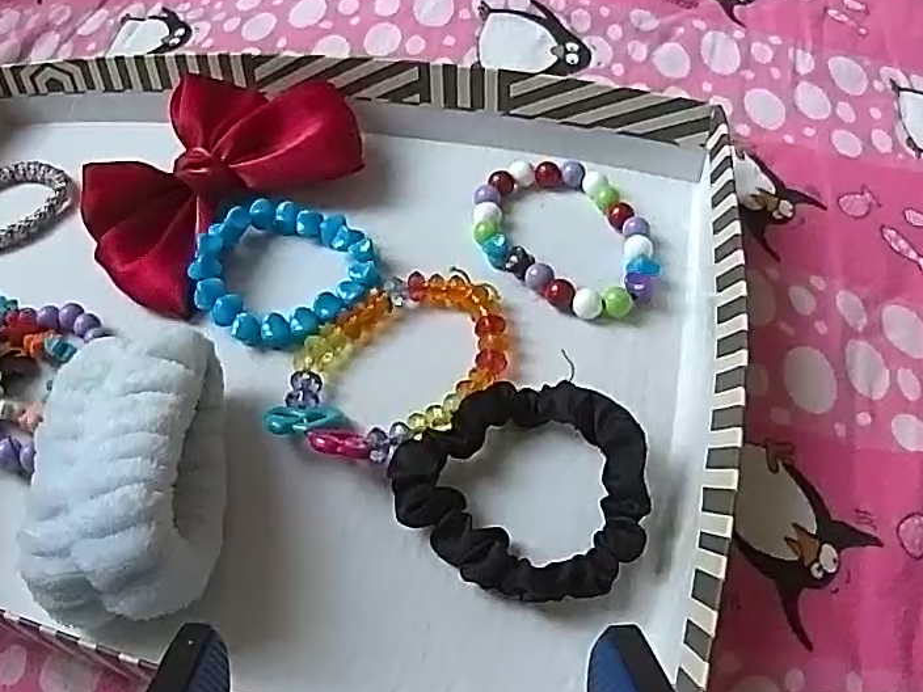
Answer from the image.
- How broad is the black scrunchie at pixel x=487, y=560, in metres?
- 0.065 metres
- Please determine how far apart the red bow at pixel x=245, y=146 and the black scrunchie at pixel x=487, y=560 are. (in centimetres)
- 18.0 centimetres
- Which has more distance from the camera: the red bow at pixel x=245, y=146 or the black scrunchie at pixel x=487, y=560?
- the red bow
